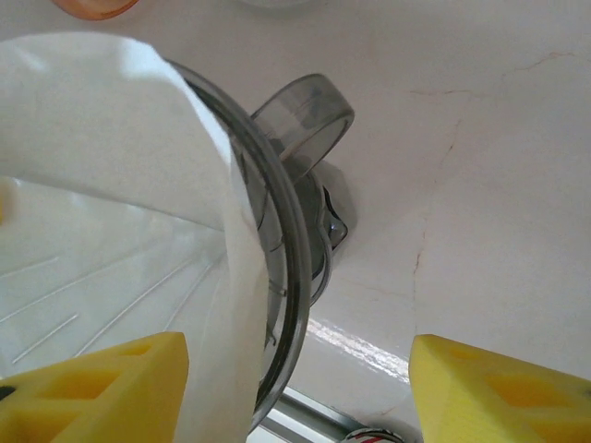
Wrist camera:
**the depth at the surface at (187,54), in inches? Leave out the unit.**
10.4

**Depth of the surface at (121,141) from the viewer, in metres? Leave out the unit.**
0.098

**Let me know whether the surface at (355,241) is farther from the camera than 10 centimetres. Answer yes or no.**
yes

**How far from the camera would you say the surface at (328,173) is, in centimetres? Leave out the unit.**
24.4

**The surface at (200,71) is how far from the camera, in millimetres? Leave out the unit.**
262

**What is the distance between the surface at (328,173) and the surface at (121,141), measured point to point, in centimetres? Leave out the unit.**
16.3

